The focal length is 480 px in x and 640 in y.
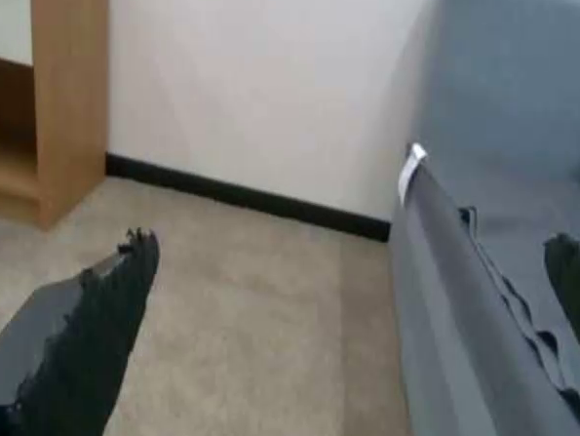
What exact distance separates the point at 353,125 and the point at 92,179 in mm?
706

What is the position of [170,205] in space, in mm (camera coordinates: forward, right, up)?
(1303, -321, 24)

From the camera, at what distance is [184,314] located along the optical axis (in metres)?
0.945

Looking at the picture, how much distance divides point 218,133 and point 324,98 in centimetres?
30.1

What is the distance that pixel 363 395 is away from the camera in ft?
2.802

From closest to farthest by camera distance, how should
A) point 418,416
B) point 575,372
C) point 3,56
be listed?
point 575,372, point 418,416, point 3,56

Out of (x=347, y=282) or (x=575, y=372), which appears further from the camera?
(x=347, y=282)

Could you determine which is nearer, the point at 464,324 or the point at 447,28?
the point at 464,324

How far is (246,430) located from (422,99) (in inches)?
29.36

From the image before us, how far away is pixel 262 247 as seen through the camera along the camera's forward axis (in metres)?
1.217

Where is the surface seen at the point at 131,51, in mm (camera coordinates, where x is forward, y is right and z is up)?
(1315, -423, 334)

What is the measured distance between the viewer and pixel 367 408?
0.828 metres

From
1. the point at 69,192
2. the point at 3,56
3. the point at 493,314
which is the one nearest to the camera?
the point at 493,314

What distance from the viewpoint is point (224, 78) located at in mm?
1308

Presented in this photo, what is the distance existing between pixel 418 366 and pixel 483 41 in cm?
63.8

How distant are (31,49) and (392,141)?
2.834ft

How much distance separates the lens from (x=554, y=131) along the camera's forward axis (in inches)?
42.41

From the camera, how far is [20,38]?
3.246 ft

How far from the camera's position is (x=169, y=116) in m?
1.348

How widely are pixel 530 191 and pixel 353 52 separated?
0.570m

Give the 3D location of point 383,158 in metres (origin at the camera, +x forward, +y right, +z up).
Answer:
(1.318, 0.263, 0.123)

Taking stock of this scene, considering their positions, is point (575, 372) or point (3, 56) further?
point (3, 56)

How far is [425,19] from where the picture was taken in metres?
1.216
